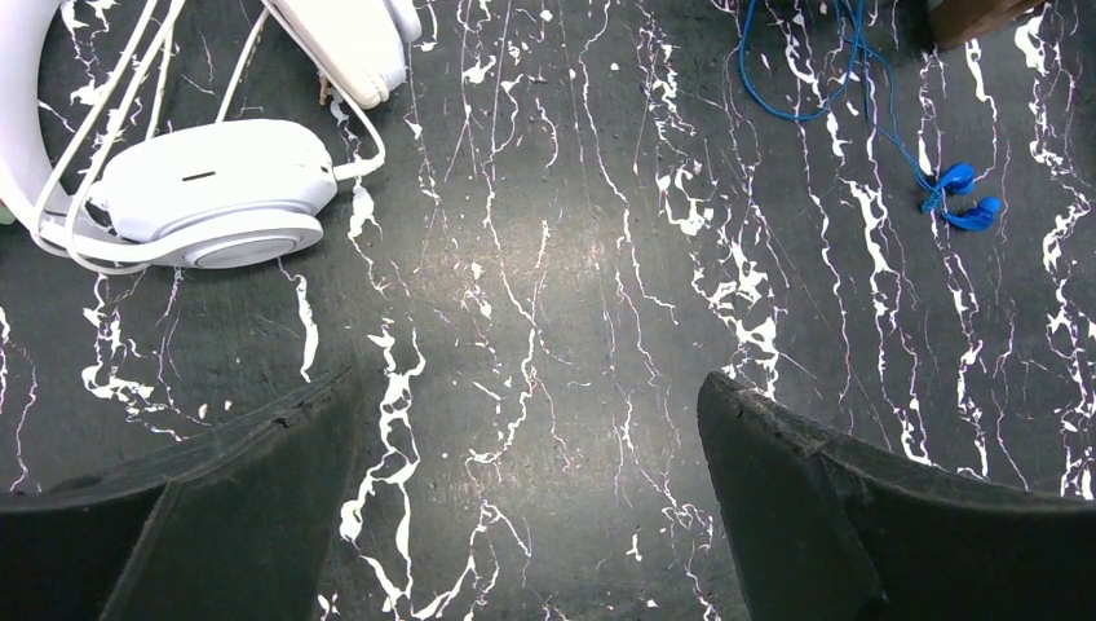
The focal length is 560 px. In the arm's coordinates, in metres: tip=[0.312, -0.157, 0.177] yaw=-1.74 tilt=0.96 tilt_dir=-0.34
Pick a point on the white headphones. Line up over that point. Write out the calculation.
White headphones: pixel (215, 193)
Where the gripper would land: (464, 364)
Offset right in the image ≈ -0.104 m
Offset up in the image ≈ 0.067 m
Image right, in the arm's axes = (cos(yaw), sin(yaw)) = (cos(-1.74), sin(-1.74)) = (-0.168, -0.986)
Image up, in the arm's axes = (-sin(yaw), cos(yaw)) = (0.986, -0.168)
Move = offset right * image right + offset up * image up = -0.104 * (-0.168, -0.986) + 0.067 * (0.986, -0.168) = (0.084, 0.091) m
Target = tip + move = (0.312, -0.157) + (0.084, 0.091) = (0.396, -0.066) m
Distance to move = sqrt(0.084^2 + 0.091^2) = 0.124 m
Lined up to begin with (within 0.02 m)? 0.124 >= 0.02, so no
